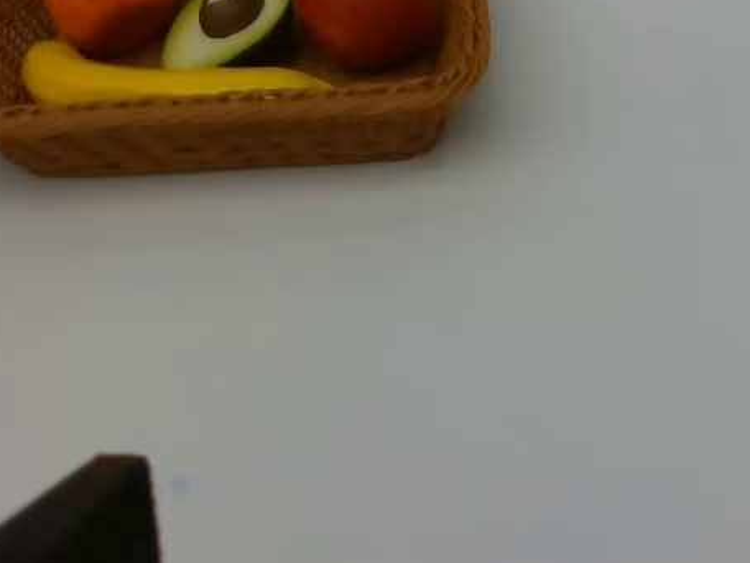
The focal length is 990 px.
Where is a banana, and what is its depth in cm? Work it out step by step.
Location: (58, 74)
Opposite edges: (23, 72), (303, 72)
Apparent size = 303 - 23 = 280 px
True size ~ 15.7 cm
Depth = focal length * true size / apparent size = 990 * 15.7 / 280 = 55.5 cm
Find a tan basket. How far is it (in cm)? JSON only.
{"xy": [380, 116], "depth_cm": 48.7}
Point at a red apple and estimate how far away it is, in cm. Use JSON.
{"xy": [365, 5], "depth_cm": 53.4}
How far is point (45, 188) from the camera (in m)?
0.544
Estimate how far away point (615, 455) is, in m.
0.412
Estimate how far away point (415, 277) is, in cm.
48.6
